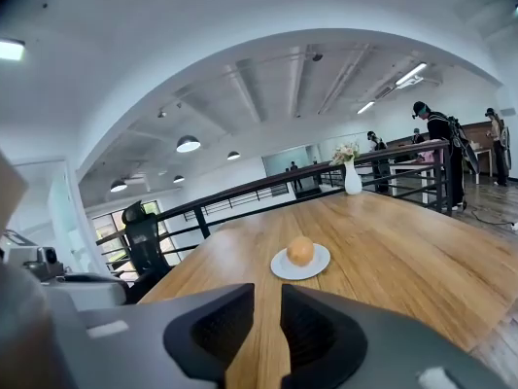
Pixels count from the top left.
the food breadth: 6.9 centimeters
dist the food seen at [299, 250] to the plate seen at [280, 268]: 7.0 centimeters
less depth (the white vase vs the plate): the plate
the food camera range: 33.1 centimeters
